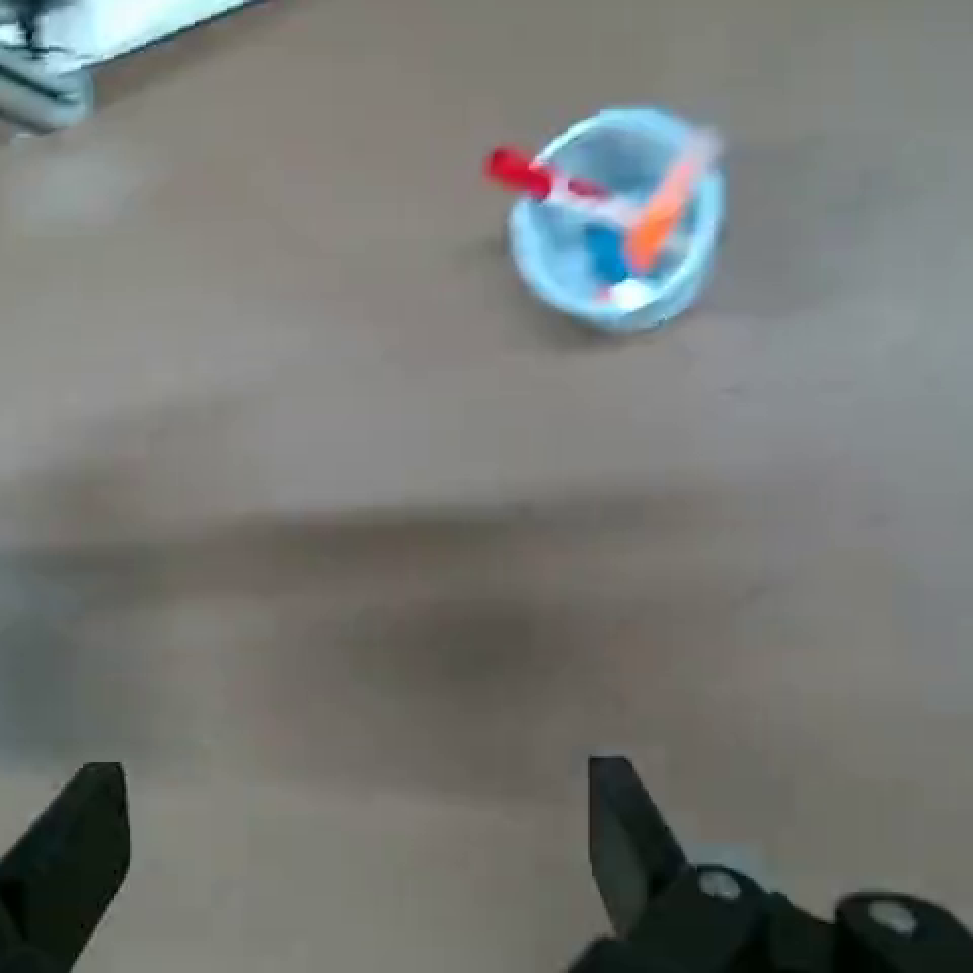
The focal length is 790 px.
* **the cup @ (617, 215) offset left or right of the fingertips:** Right 11 cm
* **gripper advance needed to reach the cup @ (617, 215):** 24 cm
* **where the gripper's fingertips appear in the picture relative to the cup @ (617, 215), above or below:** Below
